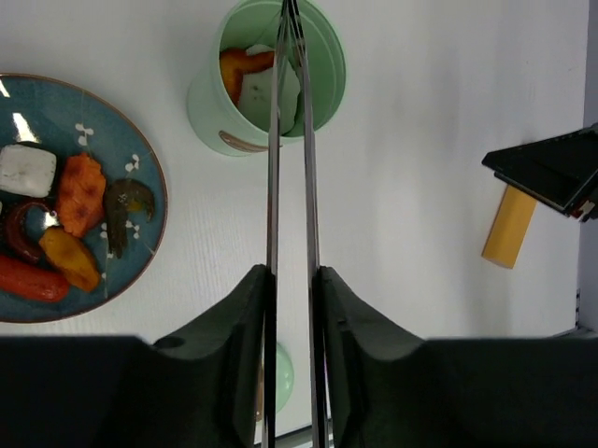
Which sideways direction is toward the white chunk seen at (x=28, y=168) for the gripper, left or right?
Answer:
Left
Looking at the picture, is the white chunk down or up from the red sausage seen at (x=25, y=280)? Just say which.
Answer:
Up
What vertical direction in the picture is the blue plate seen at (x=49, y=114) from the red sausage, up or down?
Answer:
Up
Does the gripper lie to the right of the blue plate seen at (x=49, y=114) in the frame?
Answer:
Yes
